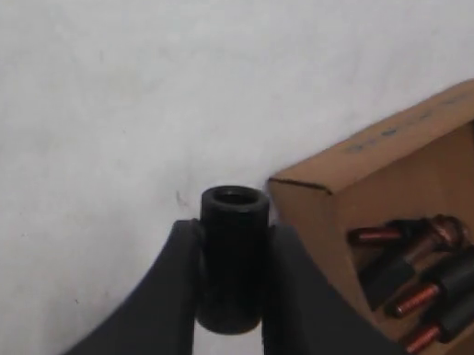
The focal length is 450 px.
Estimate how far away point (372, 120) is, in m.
0.242
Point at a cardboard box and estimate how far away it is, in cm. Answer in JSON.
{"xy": [372, 166], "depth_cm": 18.8}
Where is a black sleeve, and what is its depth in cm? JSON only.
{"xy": [234, 276], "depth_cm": 10.5}
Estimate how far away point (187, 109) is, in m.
0.201
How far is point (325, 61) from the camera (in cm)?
22.9
